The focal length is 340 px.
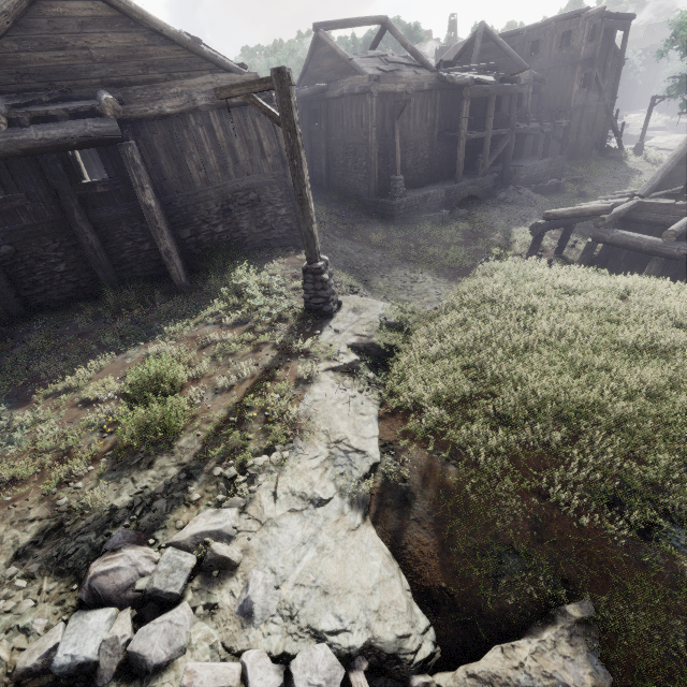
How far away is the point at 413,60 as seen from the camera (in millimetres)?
20688

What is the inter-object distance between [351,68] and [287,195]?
1184 cm

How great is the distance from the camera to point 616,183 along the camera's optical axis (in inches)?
1006

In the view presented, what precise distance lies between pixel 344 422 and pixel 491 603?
2828 millimetres

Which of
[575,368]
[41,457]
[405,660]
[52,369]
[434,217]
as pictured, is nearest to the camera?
[405,660]

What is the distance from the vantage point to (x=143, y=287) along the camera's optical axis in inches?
415

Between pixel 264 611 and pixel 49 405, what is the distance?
5879 mm

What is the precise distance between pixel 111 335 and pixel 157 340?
1493 millimetres

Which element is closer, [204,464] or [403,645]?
[403,645]

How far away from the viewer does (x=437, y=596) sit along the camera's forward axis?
3.87 metres

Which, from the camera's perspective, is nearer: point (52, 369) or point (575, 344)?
point (575, 344)

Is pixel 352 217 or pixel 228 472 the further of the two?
pixel 352 217

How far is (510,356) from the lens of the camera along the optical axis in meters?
5.23

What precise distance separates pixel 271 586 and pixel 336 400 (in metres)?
2.87

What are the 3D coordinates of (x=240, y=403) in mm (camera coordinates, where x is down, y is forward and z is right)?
(952, 5488, -1638)

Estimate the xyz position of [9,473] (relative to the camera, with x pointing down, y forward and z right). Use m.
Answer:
(1.94, 5.12, -4.99)

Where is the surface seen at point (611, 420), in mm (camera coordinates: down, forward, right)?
(964, 4312, 3362)

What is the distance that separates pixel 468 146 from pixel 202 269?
21091 millimetres

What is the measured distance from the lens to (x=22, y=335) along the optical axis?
9.36 metres

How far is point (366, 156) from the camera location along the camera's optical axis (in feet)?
66.5

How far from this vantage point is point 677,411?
412 cm

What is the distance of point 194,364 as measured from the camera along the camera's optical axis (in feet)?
22.5

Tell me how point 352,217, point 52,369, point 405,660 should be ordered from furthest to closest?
point 352,217
point 52,369
point 405,660
